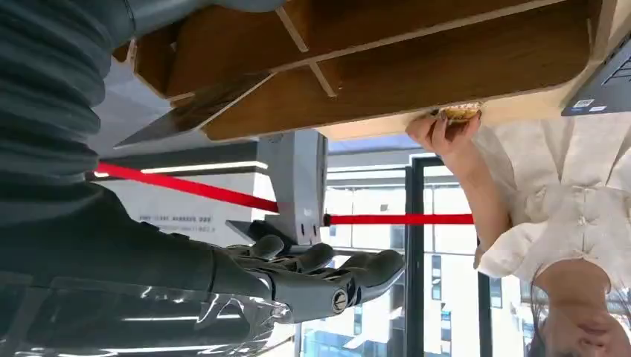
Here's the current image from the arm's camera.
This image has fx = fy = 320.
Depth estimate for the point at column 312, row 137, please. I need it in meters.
1.47m or so.
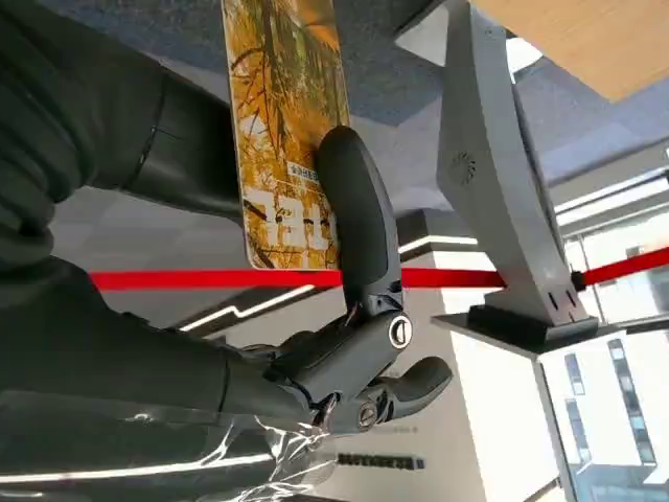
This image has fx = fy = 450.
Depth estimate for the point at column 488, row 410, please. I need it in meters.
2.96m or so.
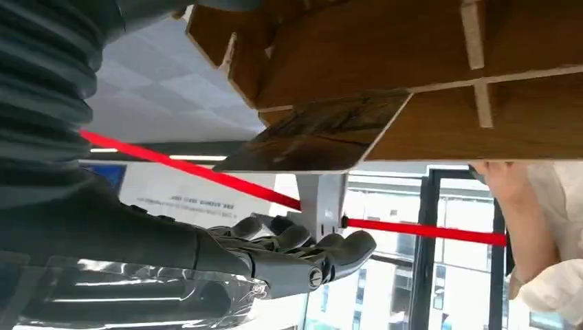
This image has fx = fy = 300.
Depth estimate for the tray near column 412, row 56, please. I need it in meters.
0.11m or so.
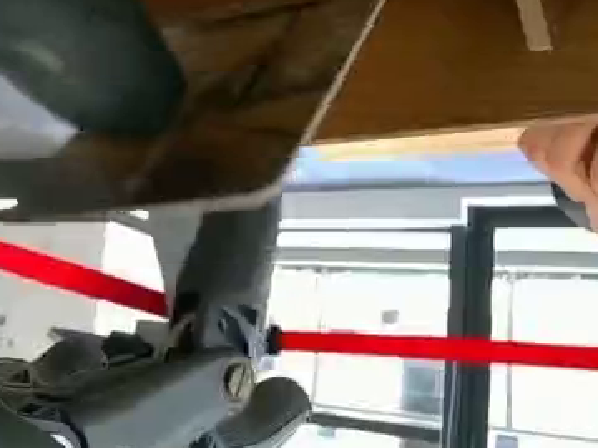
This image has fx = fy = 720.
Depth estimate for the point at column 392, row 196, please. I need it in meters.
3.39m or so.
